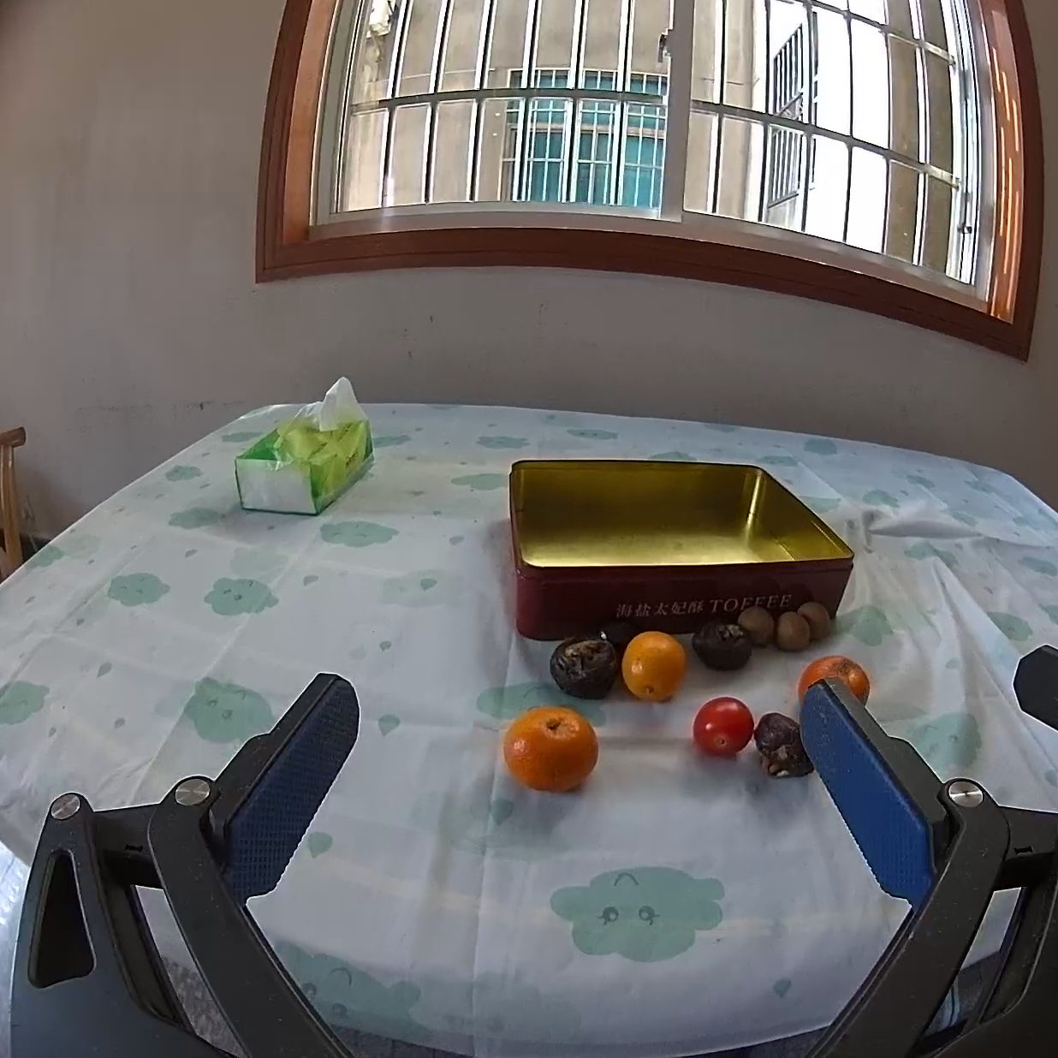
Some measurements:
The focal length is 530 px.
- the green tissue box located at (297, 468) distance to camera: 42.4 centimetres
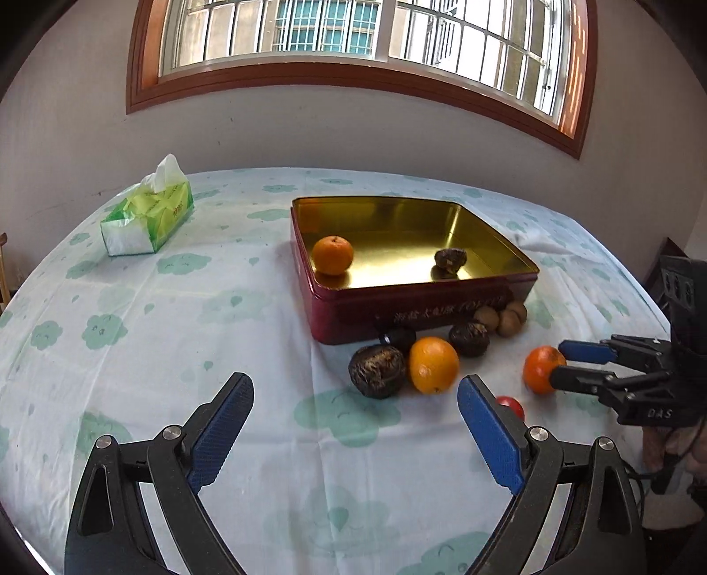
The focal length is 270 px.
- the dark fruit located at (376, 368) distance to camera: 16.4 centimetres
